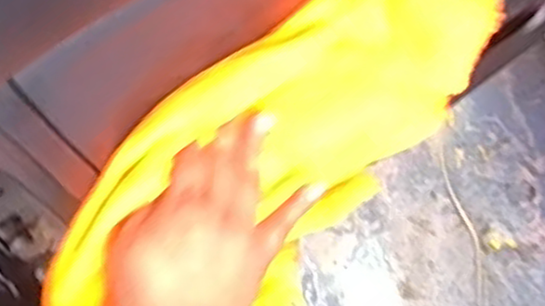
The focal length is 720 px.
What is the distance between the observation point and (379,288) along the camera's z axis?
1433mm

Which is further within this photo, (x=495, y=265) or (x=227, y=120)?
(x=495, y=265)

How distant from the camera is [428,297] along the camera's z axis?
56.24 inches

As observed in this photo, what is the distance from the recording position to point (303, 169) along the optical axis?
553 millimetres

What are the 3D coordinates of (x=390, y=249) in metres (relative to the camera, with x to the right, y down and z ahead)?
(0.234, 0.194, 1.457)

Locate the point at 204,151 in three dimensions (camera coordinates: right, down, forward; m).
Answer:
(-0.046, -0.001, 0.485)

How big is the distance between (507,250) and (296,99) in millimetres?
1073

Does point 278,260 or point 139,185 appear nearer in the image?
point 139,185

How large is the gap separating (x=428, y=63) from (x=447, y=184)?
100.8cm

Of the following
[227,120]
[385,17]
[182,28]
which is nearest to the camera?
[182,28]

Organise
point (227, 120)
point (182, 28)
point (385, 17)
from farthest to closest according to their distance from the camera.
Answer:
point (385, 17)
point (227, 120)
point (182, 28)

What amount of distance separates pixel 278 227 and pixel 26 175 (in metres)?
0.174

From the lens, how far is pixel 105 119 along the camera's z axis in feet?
1.410

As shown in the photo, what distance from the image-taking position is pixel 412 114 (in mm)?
566

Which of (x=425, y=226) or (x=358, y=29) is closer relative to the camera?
(x=358, y=29)

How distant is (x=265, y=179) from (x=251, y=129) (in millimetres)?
45

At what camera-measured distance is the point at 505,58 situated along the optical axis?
1.002 metres

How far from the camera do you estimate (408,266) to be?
4.758 feet

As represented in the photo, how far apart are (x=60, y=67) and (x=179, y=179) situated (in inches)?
5.09

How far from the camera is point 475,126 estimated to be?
60.98 inches

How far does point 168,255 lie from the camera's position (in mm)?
442

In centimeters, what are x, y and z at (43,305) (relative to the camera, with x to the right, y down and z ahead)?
(-15.8, 10.5, 48.5)

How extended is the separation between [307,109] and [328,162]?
0.059 metres
